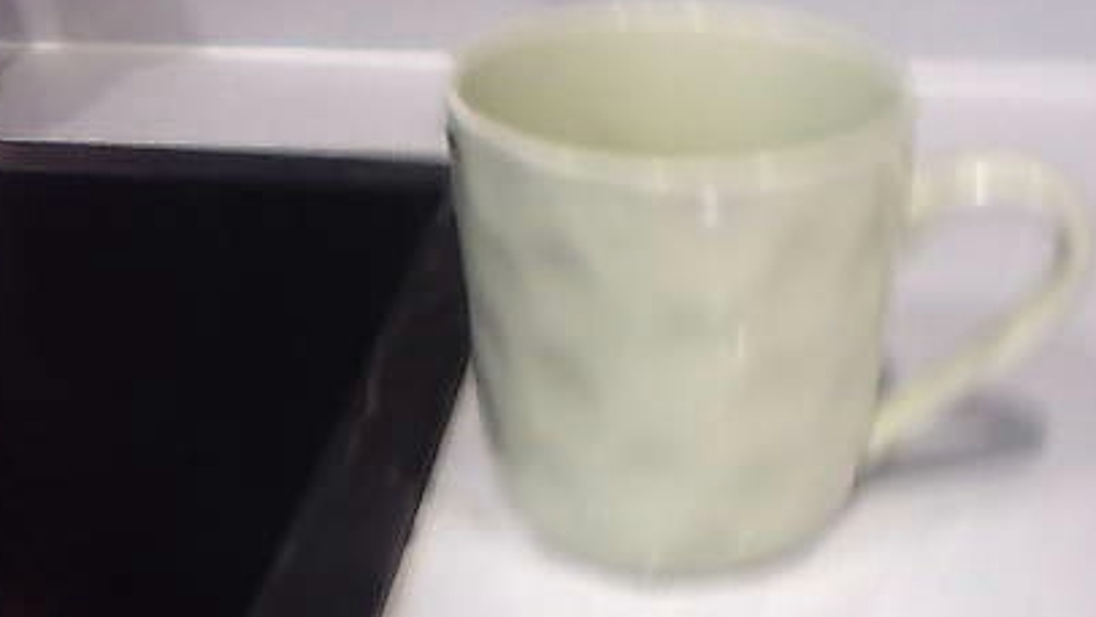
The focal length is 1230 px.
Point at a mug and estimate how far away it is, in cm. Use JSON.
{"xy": [675, 288], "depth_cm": 21.3}
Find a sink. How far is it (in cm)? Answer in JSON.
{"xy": [74, 393], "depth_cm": 44.5}
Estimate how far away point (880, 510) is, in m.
0.280
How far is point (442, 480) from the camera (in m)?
0.286
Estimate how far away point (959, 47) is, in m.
0.514
